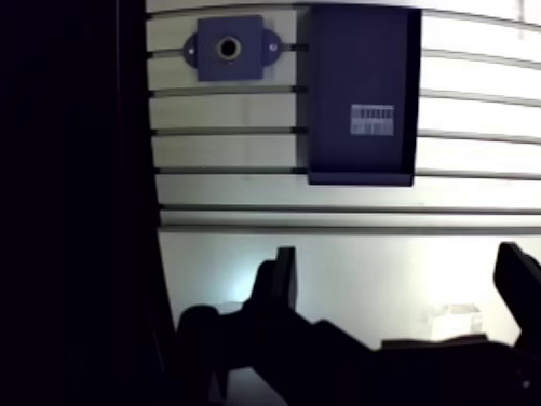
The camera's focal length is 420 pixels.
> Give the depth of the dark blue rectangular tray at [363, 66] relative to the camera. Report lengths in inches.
Around 18.1 in.
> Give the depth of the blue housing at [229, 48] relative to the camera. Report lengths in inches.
Around 17.3 in.
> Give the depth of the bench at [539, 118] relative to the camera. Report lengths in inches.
Around 19.1 in.
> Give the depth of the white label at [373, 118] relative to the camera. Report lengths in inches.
Around 18.9 in.
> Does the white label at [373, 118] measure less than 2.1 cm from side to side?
No
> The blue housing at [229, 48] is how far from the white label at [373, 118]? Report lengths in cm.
They're about 18.7 cm apart.
